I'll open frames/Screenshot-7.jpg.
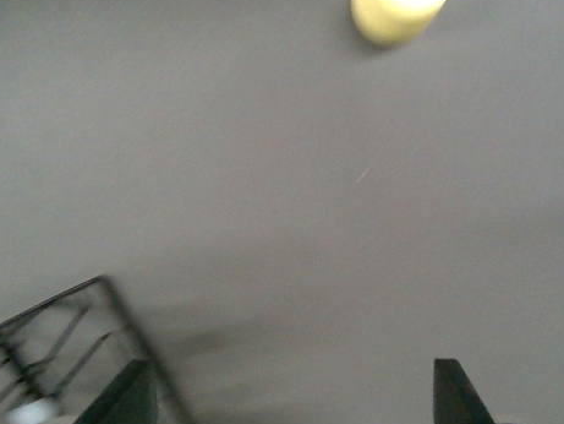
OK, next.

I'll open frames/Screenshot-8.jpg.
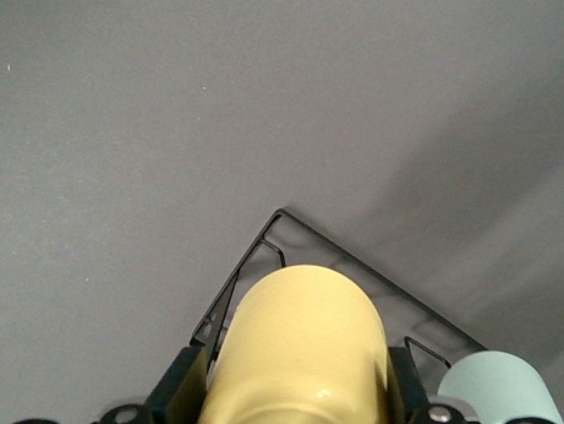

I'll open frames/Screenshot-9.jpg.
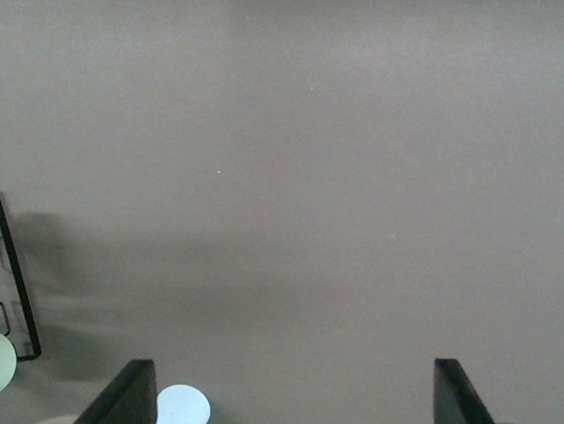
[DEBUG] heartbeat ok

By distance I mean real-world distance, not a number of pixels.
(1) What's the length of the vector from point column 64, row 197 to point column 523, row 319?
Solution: Estimated: 23.6 in.
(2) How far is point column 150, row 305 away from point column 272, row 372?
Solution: Somewhere around 7.2 in.
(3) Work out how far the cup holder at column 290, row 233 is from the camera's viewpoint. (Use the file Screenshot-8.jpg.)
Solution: Somewhere near 14.5 in.
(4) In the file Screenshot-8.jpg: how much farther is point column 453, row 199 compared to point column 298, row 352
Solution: By about 8.7 in.
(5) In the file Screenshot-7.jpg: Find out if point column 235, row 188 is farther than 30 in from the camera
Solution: no
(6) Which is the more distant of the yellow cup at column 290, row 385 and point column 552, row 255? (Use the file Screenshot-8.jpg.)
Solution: Point column 552, row 255 sits farther back.
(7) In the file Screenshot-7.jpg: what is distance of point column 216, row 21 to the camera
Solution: Approximately 16.8 in.
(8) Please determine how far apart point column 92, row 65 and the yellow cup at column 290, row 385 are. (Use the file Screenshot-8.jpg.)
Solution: Around 11.8 in.
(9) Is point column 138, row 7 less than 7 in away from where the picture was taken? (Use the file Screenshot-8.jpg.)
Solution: no
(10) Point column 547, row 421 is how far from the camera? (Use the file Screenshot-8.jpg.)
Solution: Looks like 4.0 in.
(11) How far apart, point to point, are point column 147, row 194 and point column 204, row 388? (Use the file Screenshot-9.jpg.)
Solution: Close to 10.7 in.
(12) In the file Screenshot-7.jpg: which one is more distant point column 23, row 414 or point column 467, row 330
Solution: It would be point column 467, row 330.
